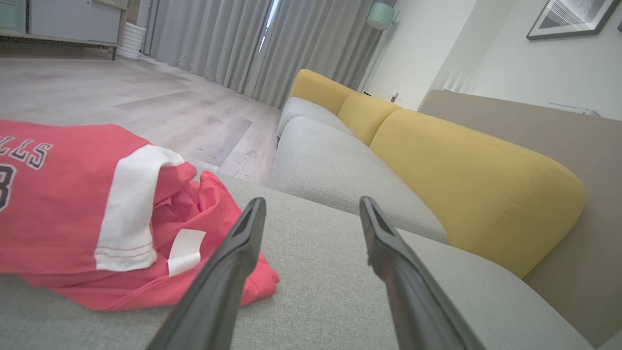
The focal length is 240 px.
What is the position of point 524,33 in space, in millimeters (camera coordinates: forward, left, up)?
(1432, -1364, 972)

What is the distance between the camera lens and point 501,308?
1.269 feet

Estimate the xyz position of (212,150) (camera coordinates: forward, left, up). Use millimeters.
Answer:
(1368, 566, 202)

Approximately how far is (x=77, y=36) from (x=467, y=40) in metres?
2.90

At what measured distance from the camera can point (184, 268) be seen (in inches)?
7.71

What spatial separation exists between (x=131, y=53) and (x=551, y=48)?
3528 mm

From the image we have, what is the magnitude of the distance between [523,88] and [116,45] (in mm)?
3268

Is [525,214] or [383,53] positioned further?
[383,53]

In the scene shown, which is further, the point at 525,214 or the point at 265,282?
the point at 525,214

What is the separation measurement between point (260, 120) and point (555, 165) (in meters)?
2.25

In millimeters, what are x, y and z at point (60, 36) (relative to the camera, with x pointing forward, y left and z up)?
(1553, 1770, 1059)

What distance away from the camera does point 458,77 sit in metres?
1.70

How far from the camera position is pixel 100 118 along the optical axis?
1164 millimetres

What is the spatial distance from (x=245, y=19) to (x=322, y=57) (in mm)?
1108

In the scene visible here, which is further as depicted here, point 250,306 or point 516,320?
point 516,320

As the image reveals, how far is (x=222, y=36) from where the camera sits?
3.09 meters

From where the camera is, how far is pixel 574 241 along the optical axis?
28.69 inches

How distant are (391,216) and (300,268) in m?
0.49

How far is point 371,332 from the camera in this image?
9.51 inches

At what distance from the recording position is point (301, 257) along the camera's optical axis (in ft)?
0.98

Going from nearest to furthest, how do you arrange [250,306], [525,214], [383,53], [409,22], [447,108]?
[250,306] → [525,214] → [447,108] → [409,22] → [383,53]

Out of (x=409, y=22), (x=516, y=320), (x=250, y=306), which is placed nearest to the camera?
(x=250, y=306)

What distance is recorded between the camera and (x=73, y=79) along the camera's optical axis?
143.3 cm
